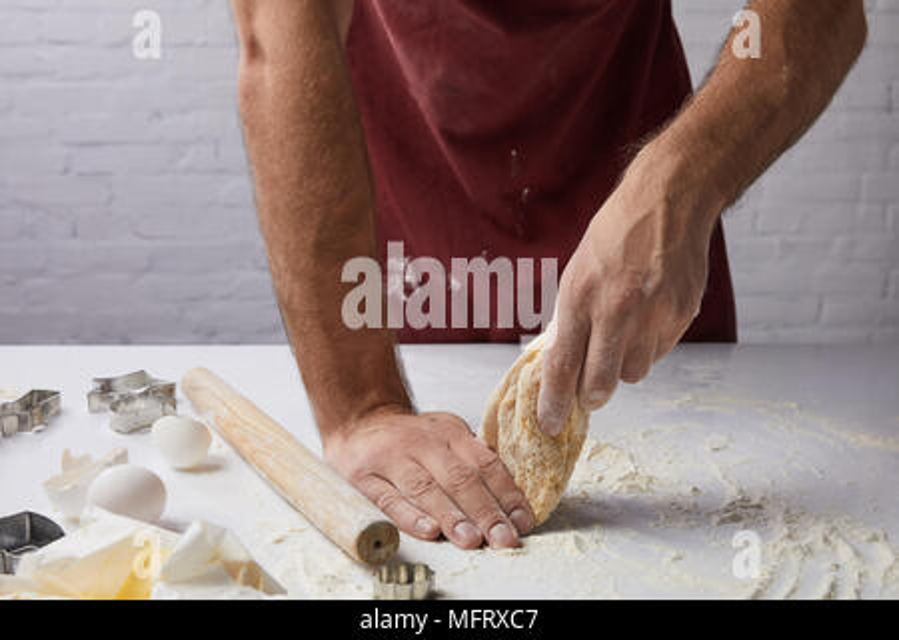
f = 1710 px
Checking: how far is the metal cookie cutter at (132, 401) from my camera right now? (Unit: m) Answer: About 1.59 m.
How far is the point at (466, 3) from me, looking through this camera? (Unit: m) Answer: About 1.73 m.
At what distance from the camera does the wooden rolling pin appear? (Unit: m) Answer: About 1.38 m.
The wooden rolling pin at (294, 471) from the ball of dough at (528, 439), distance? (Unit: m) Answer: About 0.19 m.
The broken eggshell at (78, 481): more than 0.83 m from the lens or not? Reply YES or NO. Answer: YES.
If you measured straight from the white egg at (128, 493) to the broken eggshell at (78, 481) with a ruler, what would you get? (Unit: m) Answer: About 0.07 m.
